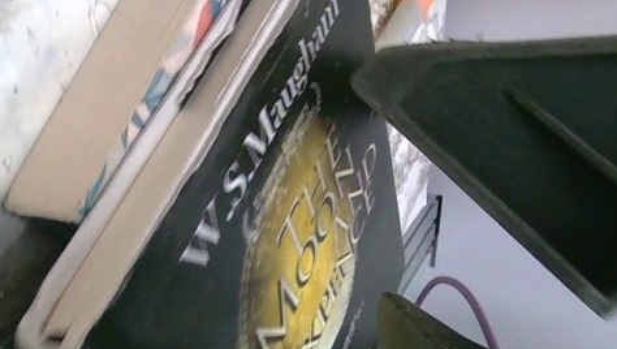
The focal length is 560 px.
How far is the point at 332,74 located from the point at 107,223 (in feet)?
0.316

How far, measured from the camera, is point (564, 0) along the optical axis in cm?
53.6

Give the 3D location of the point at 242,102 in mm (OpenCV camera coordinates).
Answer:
(-16, -17, 135)

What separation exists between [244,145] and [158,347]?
0.052 m

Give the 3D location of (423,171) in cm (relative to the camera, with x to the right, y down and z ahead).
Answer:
(11.2, -0.2, 57.3)

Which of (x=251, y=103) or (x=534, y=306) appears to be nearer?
(x=251, y=103)

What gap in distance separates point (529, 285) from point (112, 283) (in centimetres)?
61.0

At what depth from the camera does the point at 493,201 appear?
14.4cm

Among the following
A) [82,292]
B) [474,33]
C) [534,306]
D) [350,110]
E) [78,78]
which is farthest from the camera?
[534,306]

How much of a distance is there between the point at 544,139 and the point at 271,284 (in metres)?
0.082

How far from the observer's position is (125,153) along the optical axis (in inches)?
4.81

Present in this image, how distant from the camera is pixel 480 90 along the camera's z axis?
0.145 meters

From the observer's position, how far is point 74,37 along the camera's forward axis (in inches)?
5.32

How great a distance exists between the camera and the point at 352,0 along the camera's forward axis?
191mm

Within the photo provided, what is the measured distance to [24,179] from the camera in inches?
4.77

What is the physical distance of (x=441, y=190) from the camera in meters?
0.648

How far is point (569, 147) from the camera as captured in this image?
14.0 cm

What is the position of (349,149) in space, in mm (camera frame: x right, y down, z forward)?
(14, -9, 210)

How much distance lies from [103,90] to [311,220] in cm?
8.2

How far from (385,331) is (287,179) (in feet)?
0.170

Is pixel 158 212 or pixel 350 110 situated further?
pixel 350 110

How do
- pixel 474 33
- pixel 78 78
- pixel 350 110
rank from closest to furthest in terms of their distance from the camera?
pixel 78 78, pixel 350 110, pixel 474 33

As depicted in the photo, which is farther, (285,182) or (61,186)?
(285,182)
